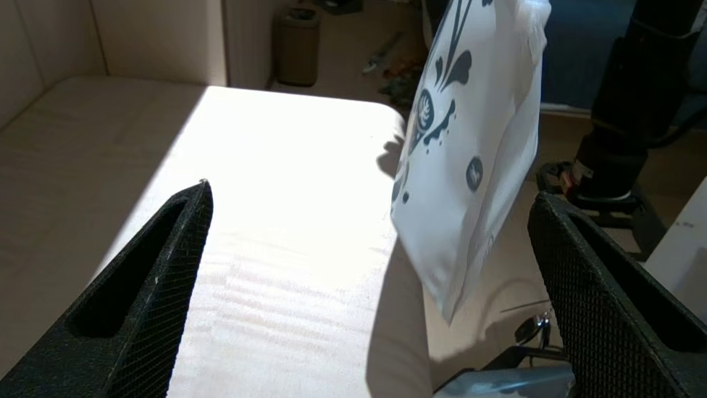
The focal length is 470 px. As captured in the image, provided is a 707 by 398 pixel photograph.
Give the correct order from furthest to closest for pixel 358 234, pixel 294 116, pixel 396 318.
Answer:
1. pixel 294 116
2. pixel 358 234
3. pixel 396 318

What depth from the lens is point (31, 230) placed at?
30.3 centimetres

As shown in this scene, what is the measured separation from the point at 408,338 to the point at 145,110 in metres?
0.32

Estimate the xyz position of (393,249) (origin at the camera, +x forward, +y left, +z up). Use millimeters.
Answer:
(329, -27, -35)

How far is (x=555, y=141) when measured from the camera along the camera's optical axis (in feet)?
5.10

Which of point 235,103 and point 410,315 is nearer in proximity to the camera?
point 410,315

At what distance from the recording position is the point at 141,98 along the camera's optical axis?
0.45 m

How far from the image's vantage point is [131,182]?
1.157ft

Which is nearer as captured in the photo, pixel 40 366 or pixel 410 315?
pixel 40 366

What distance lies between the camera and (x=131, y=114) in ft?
1.40

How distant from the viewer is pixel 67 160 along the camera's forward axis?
0.36m

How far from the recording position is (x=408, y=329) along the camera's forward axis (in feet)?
0.92

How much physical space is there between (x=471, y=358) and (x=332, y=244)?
0.91 m

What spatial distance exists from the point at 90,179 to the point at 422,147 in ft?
0.94

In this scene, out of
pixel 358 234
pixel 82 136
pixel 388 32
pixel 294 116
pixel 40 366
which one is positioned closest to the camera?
pixel 40 366

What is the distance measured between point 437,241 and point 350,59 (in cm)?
234.2

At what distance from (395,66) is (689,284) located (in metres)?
2.11

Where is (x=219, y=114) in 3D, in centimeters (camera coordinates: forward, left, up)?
(44.3, 12.7, 8.0)

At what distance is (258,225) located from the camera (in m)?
0.33

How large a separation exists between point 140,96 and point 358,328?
326 millimetres

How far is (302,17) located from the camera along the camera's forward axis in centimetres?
204.1

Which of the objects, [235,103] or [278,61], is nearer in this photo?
[235,103]

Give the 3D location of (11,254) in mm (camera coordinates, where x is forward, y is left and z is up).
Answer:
(286, 217, -35)
